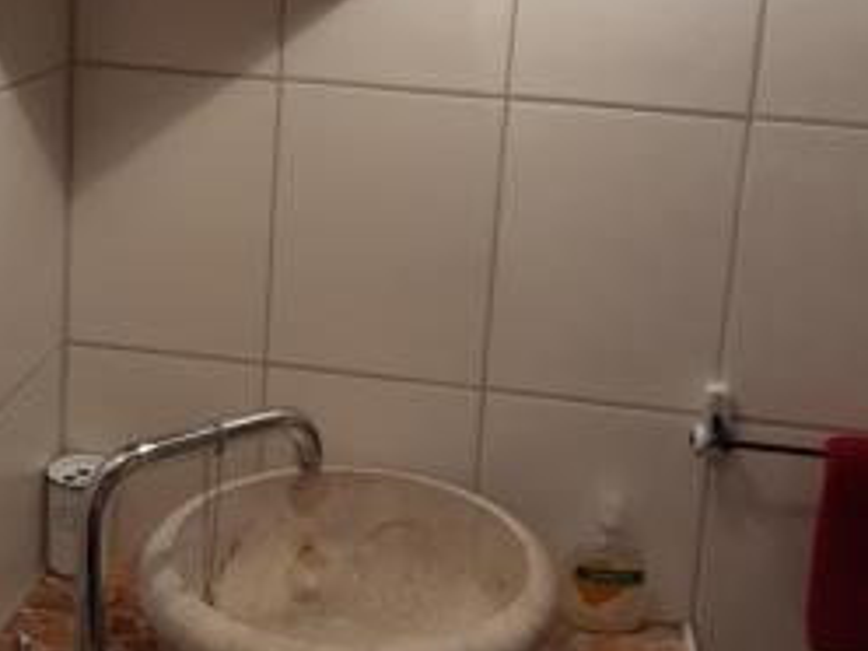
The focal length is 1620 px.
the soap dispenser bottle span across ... 0.09 m
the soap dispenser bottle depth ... 1.78 m
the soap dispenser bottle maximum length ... 0.15 m
